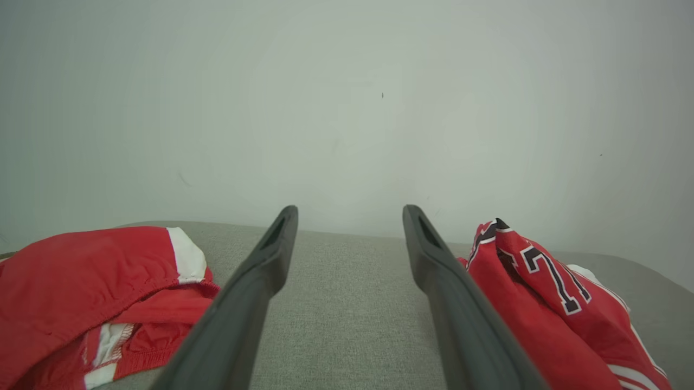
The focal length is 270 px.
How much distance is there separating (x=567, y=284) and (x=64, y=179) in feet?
2.64

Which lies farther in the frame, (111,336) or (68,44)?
(68,44)

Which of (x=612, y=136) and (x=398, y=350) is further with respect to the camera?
(x=612, y=136)

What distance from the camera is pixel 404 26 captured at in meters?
0.48

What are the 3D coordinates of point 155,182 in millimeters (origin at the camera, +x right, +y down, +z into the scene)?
(-380, -11, 527)

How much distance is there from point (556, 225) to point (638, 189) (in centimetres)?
23.4

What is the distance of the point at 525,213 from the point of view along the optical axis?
61.6 centimetres

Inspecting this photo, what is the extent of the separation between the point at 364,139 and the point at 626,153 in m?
0.63

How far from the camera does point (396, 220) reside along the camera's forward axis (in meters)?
0.59

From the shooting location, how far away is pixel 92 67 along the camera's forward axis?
458 mm

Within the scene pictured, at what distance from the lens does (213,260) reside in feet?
1.06

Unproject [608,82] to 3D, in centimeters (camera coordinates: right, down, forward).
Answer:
(57.2, -22.9, 54.3)

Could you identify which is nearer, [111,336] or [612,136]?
[111,336]

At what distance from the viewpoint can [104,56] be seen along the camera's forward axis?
1.491ft

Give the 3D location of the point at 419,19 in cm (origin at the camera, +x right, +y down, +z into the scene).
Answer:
(13.9, -31.2, 48.3)

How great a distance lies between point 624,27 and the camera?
1.689ft

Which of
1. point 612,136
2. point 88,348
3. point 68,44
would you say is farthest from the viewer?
point 612,136

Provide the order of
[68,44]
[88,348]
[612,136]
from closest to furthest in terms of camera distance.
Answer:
[88,348], [68,44], [612,136]

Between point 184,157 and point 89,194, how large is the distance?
0.716 feet

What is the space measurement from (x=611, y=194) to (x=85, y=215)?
1199 mm

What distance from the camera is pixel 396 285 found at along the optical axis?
31.9 centimetres

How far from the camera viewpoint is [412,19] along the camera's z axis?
0.48m

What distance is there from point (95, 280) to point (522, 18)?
745 mm
